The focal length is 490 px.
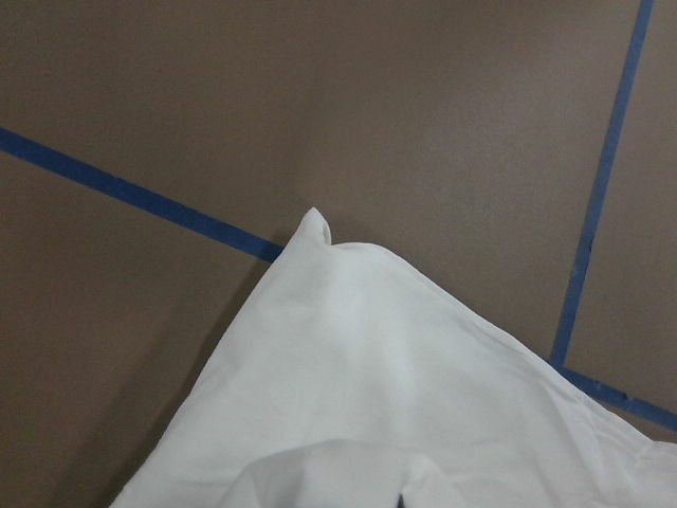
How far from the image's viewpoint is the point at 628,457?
0.917 feet

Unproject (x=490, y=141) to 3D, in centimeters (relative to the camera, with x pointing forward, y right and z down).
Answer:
(29.5, 9.1, -6.9)

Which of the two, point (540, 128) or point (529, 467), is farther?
point (540, 128)

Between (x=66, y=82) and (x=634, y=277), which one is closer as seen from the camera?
(x=66, y=82)

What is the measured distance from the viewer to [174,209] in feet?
0.80

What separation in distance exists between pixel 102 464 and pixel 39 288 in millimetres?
85

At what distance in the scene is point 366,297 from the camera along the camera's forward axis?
0.25 metres

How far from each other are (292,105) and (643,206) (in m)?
0.23

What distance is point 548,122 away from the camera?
12.11 inches

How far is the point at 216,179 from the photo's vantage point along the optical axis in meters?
0.25

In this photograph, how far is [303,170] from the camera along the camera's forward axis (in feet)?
0.86

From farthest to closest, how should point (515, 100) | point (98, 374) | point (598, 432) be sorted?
point (515, 100) → point (598, 432) → point (98, 374)

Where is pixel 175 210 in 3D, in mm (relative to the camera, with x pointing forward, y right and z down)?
(244, -81, -23)

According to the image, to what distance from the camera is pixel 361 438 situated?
237 millimetres

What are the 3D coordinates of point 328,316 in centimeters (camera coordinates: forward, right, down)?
(24.0, -0.5, 2.9)

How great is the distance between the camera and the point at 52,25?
0.24 meters

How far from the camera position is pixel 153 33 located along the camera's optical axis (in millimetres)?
254

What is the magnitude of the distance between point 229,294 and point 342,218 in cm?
7.2

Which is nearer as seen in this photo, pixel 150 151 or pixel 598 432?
pixel 150 151

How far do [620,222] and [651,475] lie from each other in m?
0.15

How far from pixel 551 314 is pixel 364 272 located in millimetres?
121

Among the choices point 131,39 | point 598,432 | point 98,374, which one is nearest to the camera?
point 98,374

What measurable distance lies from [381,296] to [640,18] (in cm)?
27.8
